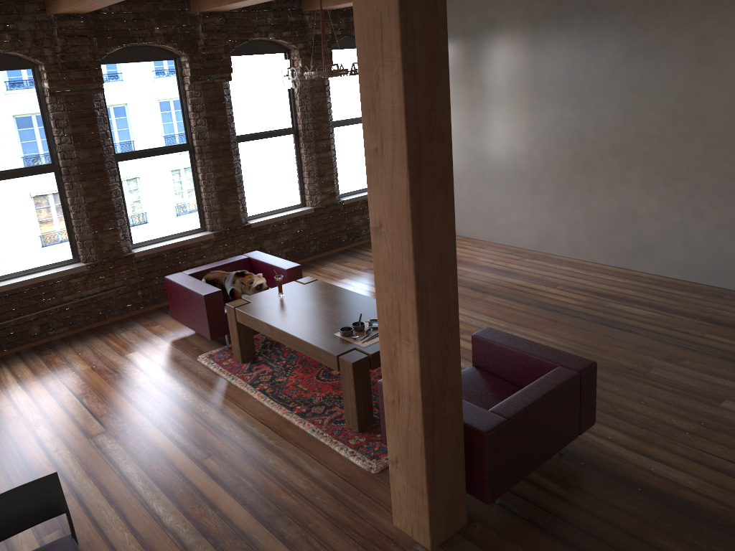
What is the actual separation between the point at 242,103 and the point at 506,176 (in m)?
3.45

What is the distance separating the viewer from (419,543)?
3393 mm

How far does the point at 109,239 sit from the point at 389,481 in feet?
14.1

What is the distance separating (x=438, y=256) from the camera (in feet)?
9.78

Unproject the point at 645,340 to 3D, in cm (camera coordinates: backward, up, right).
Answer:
(-547, -81, 239)

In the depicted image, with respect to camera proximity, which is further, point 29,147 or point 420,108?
point 29,147

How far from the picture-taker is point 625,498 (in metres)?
3.60

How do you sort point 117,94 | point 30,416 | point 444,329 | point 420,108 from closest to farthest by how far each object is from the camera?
point 420,108 → point 444,329 → point 30,416 → point 117,94

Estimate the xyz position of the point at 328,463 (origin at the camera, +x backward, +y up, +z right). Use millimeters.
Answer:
(-4132, -1415, -254)

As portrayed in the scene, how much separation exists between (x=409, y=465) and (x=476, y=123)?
5.89m

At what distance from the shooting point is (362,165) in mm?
9068

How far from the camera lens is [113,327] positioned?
6711 mm

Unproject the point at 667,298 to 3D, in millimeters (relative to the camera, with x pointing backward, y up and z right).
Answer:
(-6304, -523, 2978)

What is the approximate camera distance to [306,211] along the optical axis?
8333 mm

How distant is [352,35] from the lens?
833 centimetres

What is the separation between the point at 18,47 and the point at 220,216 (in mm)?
2681

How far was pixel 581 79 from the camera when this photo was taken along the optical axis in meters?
7.09

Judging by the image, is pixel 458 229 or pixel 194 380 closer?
pixel 194 380

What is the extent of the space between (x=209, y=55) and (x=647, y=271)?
541 cm

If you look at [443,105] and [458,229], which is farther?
[458,229]

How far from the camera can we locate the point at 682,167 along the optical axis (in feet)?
21.3

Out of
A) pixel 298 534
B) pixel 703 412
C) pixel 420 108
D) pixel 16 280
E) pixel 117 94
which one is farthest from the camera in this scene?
pixel 117 94

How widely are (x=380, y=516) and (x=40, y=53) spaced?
17.0ft
